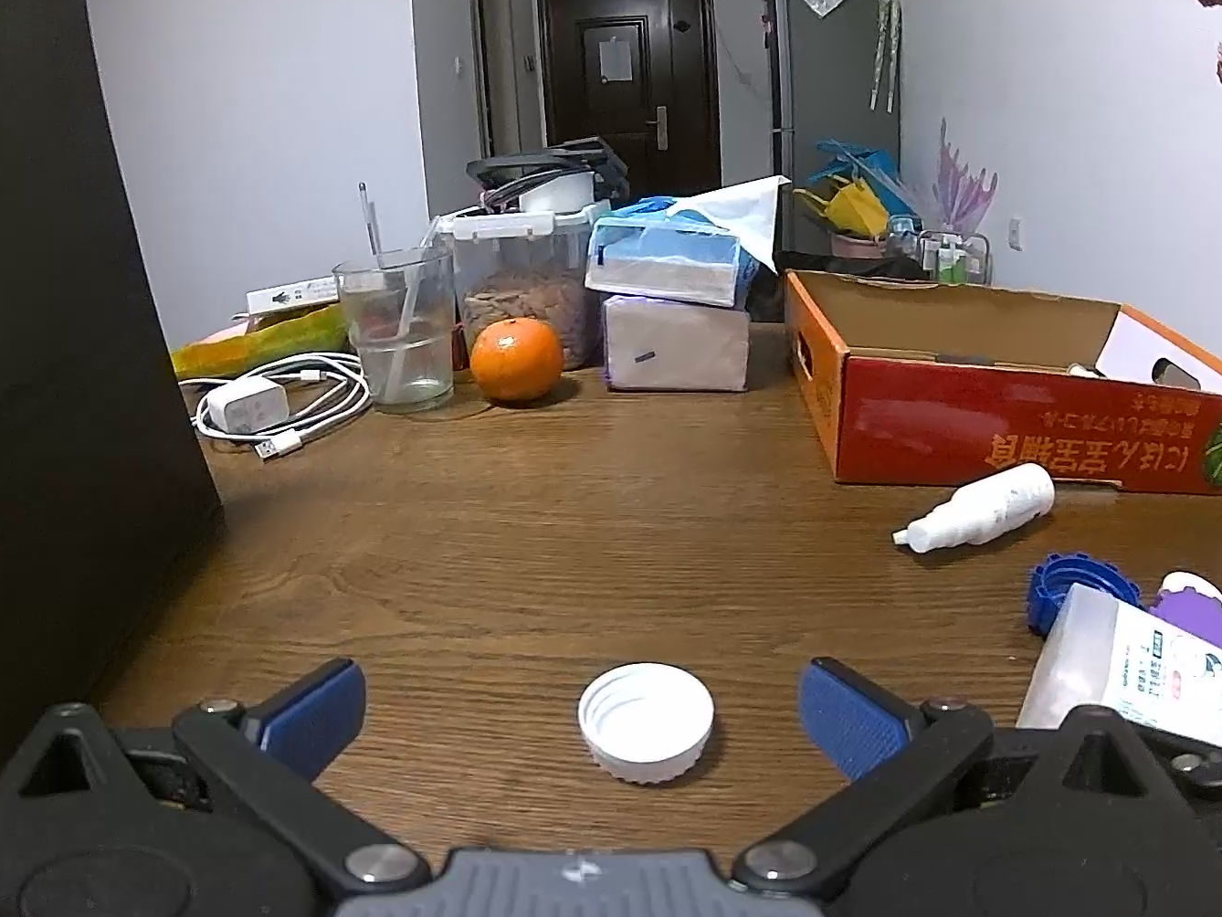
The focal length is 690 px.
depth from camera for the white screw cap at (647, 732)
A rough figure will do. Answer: Roughly 20cm
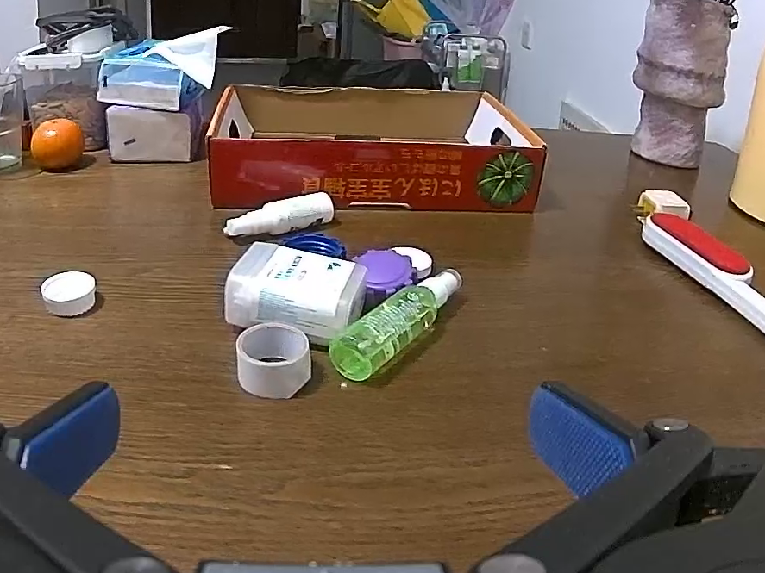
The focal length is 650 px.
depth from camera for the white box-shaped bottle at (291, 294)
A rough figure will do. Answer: Roughly 41cm
